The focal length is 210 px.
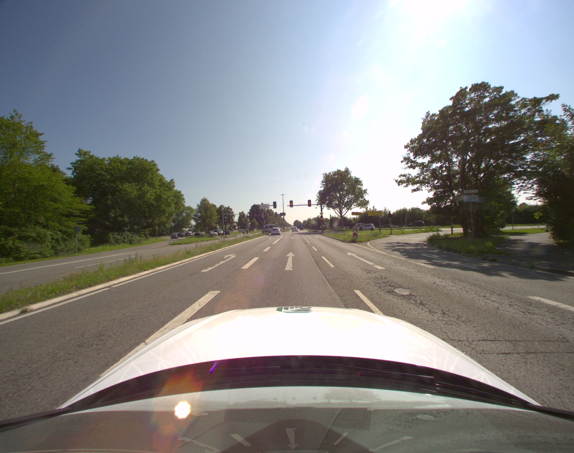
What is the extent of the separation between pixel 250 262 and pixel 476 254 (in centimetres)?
1070

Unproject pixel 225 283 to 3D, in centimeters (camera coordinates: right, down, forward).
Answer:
(-182, 160, 600)

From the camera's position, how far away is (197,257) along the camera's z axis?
1163 cm

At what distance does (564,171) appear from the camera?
8688mm

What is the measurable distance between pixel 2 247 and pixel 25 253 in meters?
1.21

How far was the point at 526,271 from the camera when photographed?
7027 millimetres

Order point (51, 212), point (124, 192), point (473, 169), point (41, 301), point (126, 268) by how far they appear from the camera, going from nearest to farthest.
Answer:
1. point (41, 301)
2. point (126, 268)
3. point (473, 169)
4. point (51, 212)
5. point (124, 192)

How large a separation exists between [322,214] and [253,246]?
27769 millimetres

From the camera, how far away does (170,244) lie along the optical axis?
94.9 feet

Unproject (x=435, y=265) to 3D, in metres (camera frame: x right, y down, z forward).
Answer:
(5.51, 1.52, 8.16)

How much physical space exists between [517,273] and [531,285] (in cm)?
163

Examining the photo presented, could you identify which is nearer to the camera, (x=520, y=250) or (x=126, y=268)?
(x=126, y=268)

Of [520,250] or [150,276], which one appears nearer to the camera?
[150,276]

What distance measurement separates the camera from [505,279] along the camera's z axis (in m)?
6.08

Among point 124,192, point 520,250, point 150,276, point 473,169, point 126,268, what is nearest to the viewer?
point 150,276

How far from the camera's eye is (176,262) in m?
9.83

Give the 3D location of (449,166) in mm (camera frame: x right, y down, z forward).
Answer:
(15039, -5499, 20403)

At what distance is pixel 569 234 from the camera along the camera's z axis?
35.0ft

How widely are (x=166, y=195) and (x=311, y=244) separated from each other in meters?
33.1

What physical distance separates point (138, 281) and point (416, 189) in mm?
23809

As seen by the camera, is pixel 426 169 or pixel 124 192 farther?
pixel 124 192

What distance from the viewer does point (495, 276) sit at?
6.36 meters

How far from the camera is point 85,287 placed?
559 cm
